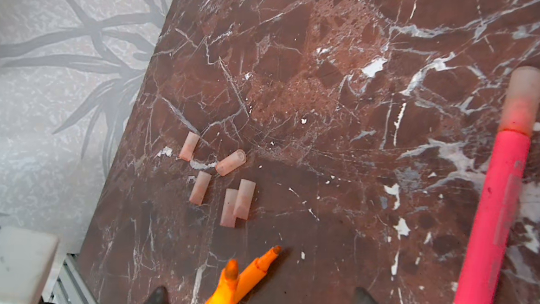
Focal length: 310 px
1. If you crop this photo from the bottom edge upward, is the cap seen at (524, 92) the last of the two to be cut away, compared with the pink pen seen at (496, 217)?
yes
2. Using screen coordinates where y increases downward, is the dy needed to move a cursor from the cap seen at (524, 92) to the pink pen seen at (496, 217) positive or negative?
positive
